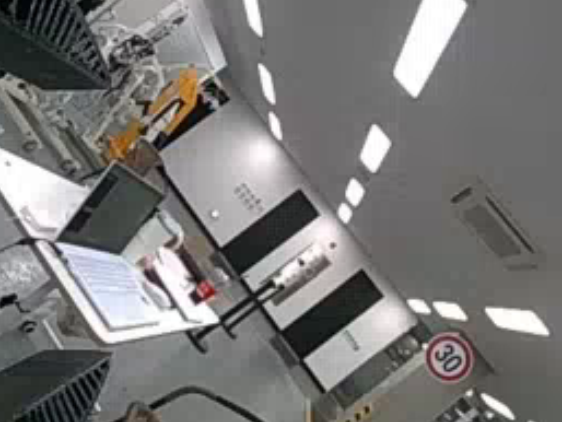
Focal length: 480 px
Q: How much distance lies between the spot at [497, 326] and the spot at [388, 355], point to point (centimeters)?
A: about 431.2 centimeters
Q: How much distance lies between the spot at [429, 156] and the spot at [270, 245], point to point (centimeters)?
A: about 531.6 centimeters
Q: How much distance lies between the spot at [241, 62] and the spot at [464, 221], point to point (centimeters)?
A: about 534.1 centimeters
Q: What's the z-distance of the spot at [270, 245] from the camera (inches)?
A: about 368.8 inches
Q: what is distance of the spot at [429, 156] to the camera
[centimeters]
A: about 444.6 centimeters
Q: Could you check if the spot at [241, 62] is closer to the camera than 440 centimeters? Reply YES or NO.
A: NO
